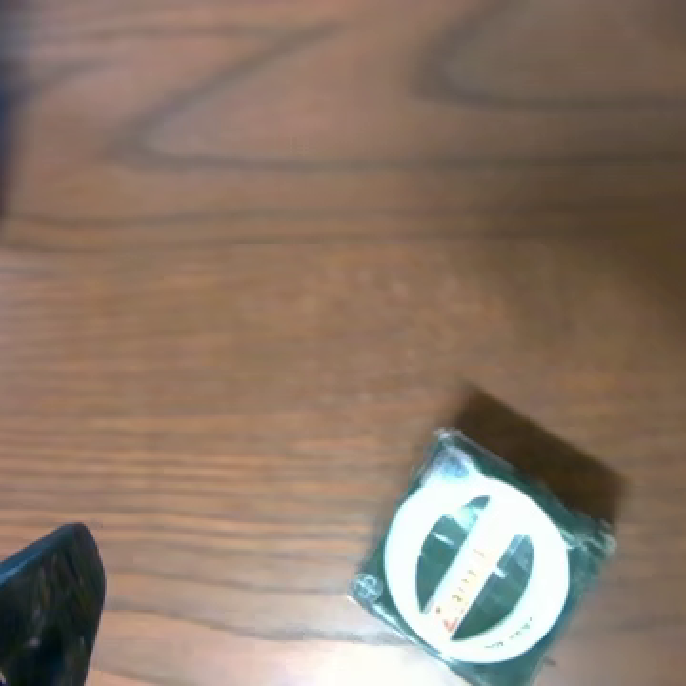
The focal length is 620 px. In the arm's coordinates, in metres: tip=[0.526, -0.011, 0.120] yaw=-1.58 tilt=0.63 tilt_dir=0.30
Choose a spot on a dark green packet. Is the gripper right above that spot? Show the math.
Dark green packet: at (494, 599)
Going straight down, the gripper lands at: (473, 506)
Offset right in the picture ≈ 0.006 m
Offset up in the picture ≈ -0.027 m
Picture right, in the arm's axes = (cos(yaw), sin(yaw)) = (cos(-1.58), sin(-1.58)) = (-0.009, -1.000)
Picture up, in the arm's axes = (-sin(yaw), cos(yaw)) = (1.000, -0.009)
Move = offset right × picture right + offset up × picture up = 0.006 × (-0.009, -1.000) + (-0.027) × (1.000, -0.009) = (-0.027, -0.006) m
Target = tip + move = (0.526, -0.011) + (-0.027, -0.006) = (0.499, -0.017) m
Length of the move = √((-0.027)² + (-0.006)²) = 0.028 m
Lined up (within 0.02 m)? 0.028 ≥ 0.02, so no
